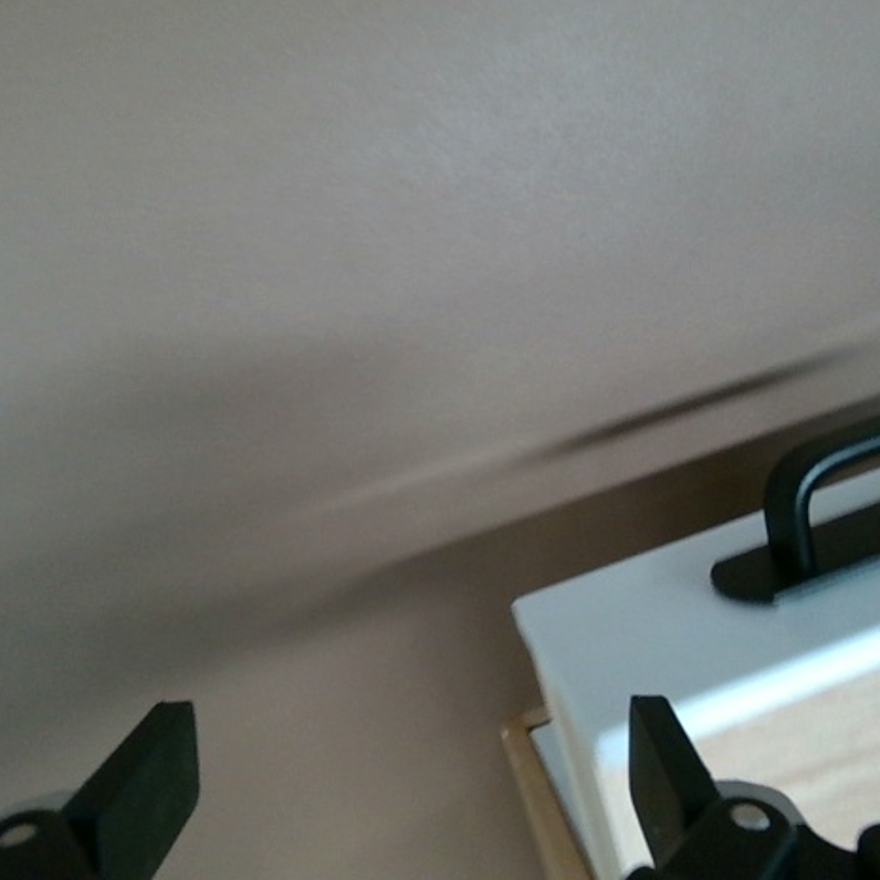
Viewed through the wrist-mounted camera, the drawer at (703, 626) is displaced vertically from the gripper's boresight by 3 millimeters up.
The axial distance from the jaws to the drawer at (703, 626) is 48 millimeters.
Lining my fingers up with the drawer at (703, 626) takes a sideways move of 80 millimeters right.
